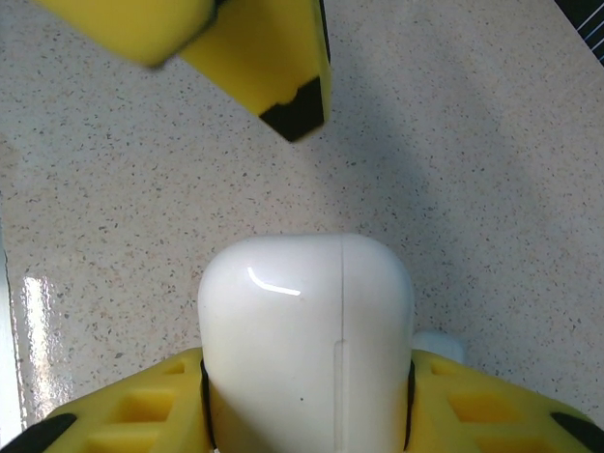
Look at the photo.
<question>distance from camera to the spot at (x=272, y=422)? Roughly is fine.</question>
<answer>0.07 m</answer>
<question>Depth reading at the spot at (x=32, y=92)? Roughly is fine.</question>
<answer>0.34 m</answer>
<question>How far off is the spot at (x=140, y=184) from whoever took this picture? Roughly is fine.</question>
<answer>0.32 m</answer>
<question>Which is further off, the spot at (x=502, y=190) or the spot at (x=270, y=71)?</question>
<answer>the spot at (x=502, y=190)</answer>
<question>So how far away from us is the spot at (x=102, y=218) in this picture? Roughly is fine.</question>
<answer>0.30 m</answer>
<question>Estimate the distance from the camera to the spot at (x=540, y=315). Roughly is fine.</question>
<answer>0.34 m</answer>
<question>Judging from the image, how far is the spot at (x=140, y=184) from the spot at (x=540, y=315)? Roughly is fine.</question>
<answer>0.37 m</answer>
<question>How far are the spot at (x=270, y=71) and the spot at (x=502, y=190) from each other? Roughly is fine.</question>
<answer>0.36 m</answer>
